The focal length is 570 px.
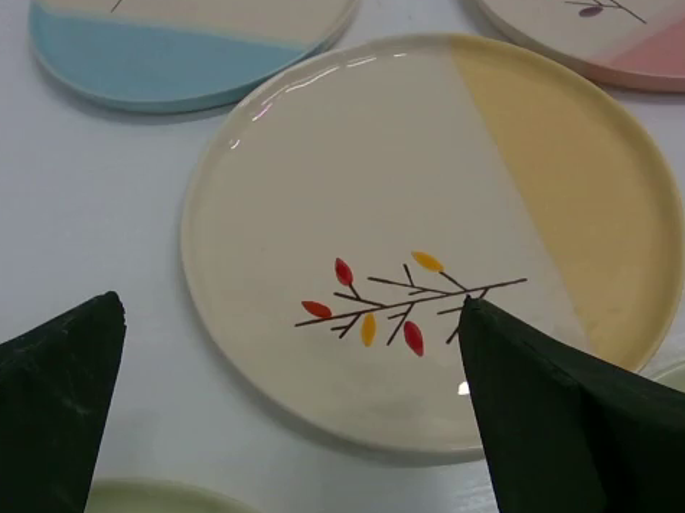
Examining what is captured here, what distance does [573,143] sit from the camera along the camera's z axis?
26.4cm

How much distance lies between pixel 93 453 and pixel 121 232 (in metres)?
0.151

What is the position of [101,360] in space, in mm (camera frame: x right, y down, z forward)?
(-57, 25, 132)

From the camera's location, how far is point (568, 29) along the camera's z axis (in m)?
0.306

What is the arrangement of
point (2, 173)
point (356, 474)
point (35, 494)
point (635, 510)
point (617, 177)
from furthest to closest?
point (2, 173), point (617, 177), point (356, 474), point (35, 494), point (635, 510)

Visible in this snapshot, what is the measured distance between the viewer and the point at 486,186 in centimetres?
25.7

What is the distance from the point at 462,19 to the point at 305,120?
0.113 meters

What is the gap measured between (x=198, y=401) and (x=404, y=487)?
83 millimetres

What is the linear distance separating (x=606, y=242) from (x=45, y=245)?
25.1 cm

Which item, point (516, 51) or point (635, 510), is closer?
point (635, 510)

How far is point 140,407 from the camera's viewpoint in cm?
21.8

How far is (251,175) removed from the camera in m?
0.268

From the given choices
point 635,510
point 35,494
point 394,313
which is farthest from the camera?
point 394,313

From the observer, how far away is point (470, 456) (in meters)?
0.199

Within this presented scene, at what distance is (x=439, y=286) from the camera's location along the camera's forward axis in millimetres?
231

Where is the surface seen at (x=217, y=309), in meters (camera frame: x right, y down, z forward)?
(-0.052, 0.022, 0.232)

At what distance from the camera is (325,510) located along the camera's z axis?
0.634 feet

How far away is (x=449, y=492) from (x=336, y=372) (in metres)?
0.057

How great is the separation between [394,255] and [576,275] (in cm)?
7.3

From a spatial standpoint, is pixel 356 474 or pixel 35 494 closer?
pixel 35 494

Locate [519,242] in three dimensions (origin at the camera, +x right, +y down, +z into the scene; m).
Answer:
(0.074, -0.006, 0.240)

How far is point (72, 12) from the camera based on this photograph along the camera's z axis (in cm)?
34.4
